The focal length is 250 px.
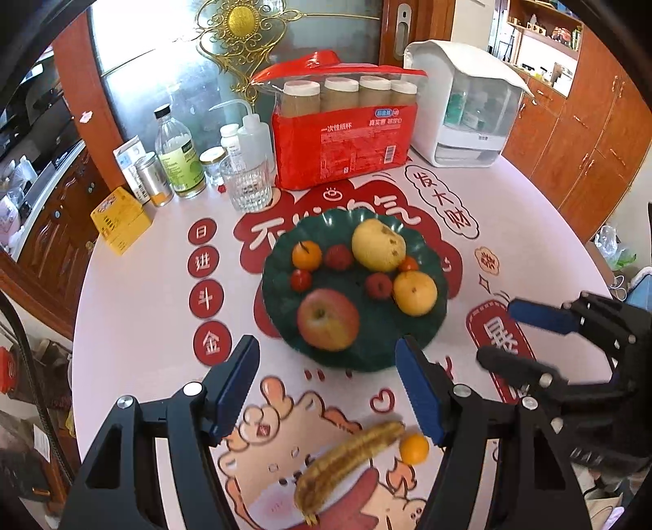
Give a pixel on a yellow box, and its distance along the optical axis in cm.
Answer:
[120, 222], 34.9 cm

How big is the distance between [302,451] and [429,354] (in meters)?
0.189

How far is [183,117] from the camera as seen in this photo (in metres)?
0.385

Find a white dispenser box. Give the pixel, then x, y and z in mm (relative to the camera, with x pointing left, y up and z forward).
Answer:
(469,106), at (-306, 359, 373)

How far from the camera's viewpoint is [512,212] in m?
0.432

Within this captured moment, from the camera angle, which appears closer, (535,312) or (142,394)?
(535,312)

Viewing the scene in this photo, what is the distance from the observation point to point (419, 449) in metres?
0.198

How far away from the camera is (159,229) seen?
0.398 meters

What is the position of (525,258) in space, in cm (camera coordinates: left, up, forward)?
(-38.2, 3.4, 36.4)

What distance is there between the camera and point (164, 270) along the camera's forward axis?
348 mm

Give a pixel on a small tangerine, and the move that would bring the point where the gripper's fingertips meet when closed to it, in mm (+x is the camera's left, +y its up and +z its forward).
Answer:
[307, 256], offset (22, 60, 187)

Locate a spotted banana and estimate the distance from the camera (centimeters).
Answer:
(346, 461), 19.1 centimeters

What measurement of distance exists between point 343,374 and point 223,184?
0.411 meters

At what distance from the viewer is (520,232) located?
1.310ft

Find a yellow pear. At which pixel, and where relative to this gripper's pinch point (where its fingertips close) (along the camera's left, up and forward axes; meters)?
[378, 245], offset (-0.065, 0.072, 0.164)

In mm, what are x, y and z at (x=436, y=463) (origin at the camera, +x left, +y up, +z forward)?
(-128, -215, 207)

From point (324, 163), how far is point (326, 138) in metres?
0.050

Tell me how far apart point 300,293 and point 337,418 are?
159 millimetres

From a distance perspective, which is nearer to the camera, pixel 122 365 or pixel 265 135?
pixel 122 365

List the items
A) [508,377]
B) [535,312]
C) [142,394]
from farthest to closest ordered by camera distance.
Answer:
1. [142,394]
2. [535,312]
3. [508,377]

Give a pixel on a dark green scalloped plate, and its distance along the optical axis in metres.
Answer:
[285,302], 0.302 metres

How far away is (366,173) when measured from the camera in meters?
0.463

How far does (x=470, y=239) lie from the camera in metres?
0.383
